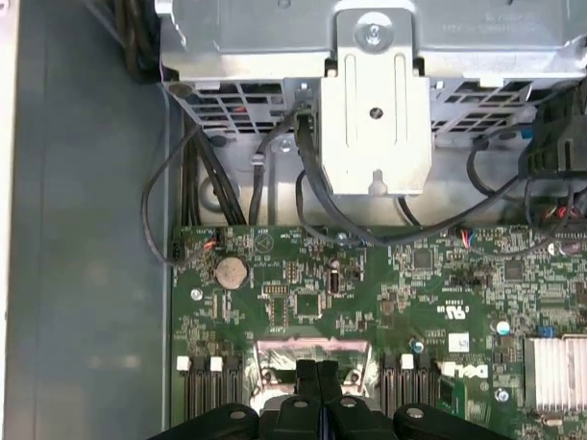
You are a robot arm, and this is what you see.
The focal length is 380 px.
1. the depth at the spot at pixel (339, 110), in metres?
It's about 0.169 metres away.
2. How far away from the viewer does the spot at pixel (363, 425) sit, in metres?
It's 0.097 metres away.
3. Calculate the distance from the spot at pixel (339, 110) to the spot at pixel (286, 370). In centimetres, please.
Around 16.1 centimetres.
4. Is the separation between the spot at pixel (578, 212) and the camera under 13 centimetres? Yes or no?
no
